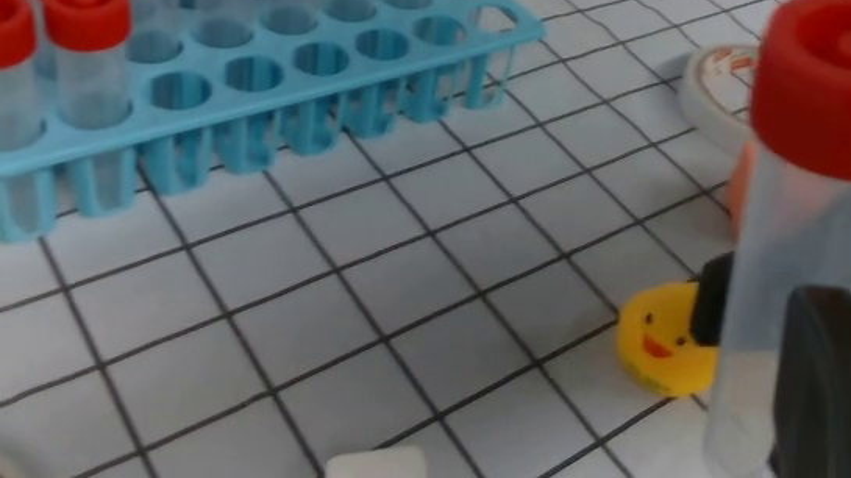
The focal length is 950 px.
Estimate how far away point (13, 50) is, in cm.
33.6
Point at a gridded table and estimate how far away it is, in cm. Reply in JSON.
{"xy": [470, 246], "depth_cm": 44.5}
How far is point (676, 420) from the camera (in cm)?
38.9
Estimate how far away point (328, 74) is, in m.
0.46
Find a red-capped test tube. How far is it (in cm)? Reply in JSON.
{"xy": [820, 199], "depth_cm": 13.4}
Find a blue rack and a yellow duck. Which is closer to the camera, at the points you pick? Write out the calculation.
Blue rack: at (314, 127), depth ≈ 46.1 cm
Yellow duck: at (664, 342), depth ≈ 38.5 cm
Depths: 38.5 < 46.1
Answer: yellow duck
